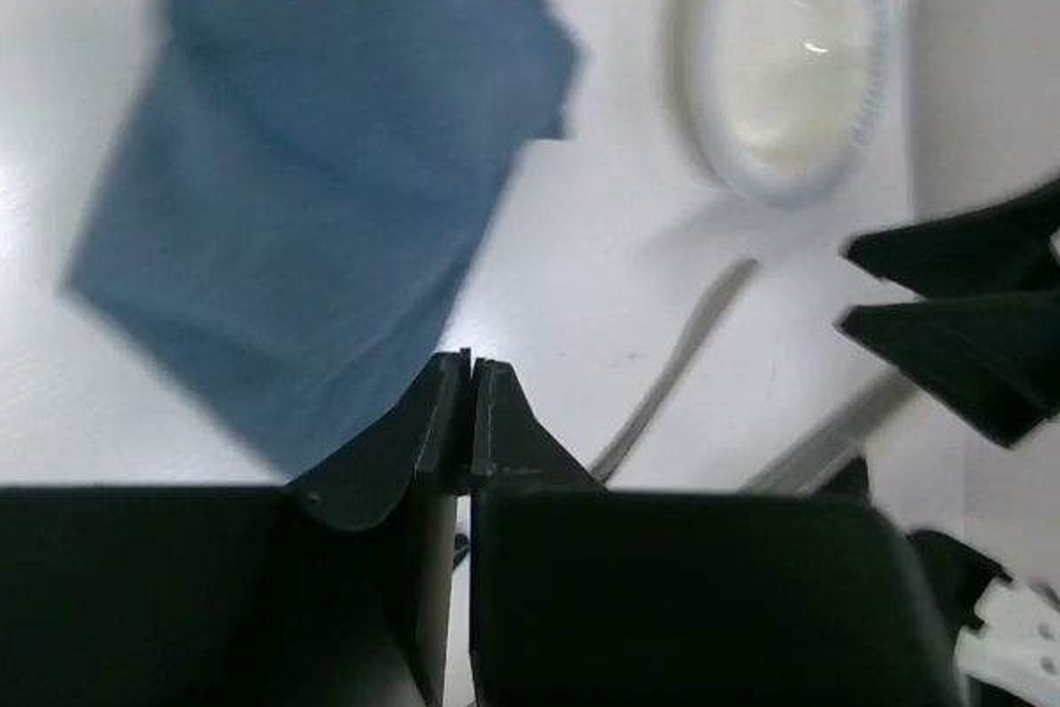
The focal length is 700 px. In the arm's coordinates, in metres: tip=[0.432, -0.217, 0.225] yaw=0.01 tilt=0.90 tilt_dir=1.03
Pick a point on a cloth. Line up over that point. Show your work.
Cloth: pixel (364, 60)
Going straight down, the gripper lands at: (245, 277)
Offset right in the image ≈ 0.047 m
Offset up in the image ≈ 0.095 m
Image right, in the arm's axes = (cos(yaw), sin(yaw)) = (cos(0.01), sin(0.01)) = (1.000, 0.010)
Image up, in the arm's axes = (-sin(yaw), cos(yaw)) = (-0.010, 1.000)
Move = offset right × image right + offset up × image up = 0.047 × (1.000, 0.010) + 0.095 × (-0.010, 1.000) = (0.046, 0.095) m
New position = tip + move = (0.432, -0.217) + (0.046, 0.095) = (0.478, -0.122) m
Length of the move = √(0.046² + 0.095²) = 0.106 m
Lined up to begin with (within 0.02 m)? 0.106 ≥ 0.02, so no
